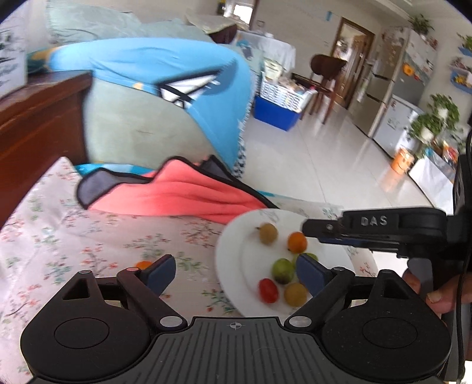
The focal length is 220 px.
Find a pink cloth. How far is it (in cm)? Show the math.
Position in the image: (179, 191)
Opposite edges: (176, 215), (182, 161)
Span in the image = sqrt((182 - 176)^2 + (215 - 161)^2) = 54 px
Real span ≈ 8.4 cm
Depth = focal length * real span / span in the image = 220 * 8.4 / 54 = 34.2 cm
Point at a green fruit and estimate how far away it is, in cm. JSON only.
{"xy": [282, 268], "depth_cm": 25.3}
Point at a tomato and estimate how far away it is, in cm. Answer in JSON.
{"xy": [268, 288], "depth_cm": 23.2}
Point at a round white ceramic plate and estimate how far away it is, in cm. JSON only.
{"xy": [244, 261], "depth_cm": 27.3}
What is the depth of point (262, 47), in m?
1.854
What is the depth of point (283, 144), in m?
1.458
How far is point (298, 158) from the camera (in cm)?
135.0
